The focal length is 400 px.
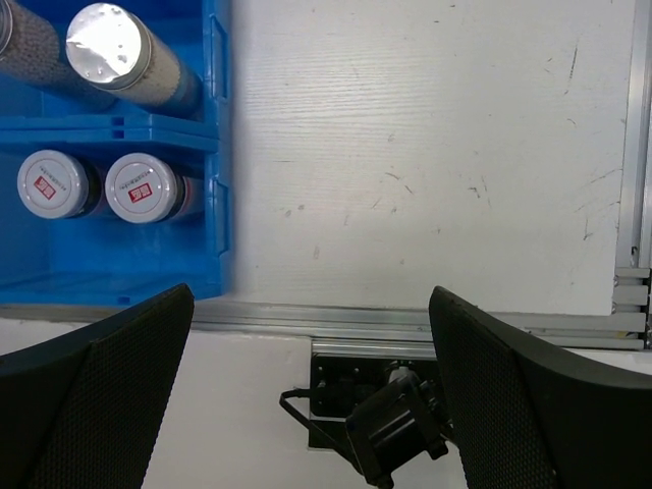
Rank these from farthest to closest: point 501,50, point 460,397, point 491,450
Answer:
point 501,50 > point 460,397 > point 491,450

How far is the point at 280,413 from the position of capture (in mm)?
450

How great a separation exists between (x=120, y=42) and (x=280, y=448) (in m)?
0.423

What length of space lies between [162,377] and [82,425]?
41mm

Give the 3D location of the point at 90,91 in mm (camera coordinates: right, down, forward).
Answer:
(-237, -160, 397)

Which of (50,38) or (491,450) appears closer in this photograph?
(491,450)

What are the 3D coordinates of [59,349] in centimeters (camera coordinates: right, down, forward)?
(-5.8, 2.2, 8.6)

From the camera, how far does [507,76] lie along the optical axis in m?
0.402

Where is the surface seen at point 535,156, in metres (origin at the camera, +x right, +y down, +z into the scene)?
(0.214, -0.097, 0.405)

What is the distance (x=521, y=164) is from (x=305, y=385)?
0.329 m

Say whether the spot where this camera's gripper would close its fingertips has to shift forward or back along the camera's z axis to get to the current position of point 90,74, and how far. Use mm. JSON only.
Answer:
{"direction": "forward", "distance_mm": 133}

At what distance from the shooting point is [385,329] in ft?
1.432

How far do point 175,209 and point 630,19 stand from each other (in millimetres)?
476

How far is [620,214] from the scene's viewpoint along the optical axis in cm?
40.4

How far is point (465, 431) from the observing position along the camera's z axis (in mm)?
111

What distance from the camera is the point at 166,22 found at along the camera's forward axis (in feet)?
1.394

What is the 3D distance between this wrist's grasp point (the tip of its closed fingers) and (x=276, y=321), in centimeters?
30.7

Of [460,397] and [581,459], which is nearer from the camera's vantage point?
[581,459]

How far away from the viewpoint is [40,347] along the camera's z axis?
0.088 m

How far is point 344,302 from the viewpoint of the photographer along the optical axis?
1.434 feet

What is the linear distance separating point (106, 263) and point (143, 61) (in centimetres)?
25.7

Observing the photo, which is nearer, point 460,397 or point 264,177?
point 460,397

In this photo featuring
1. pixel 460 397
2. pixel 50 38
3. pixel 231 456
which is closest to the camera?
pixel 460 397

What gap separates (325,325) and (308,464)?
0.162 m

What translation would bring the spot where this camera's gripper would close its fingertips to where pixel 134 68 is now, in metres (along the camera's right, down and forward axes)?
(-0.131, -0.147, 0.134)

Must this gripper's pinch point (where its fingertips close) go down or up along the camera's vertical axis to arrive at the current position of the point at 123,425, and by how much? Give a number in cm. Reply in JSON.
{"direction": "down", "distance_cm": 2.8}

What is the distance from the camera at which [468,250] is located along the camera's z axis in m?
0.420
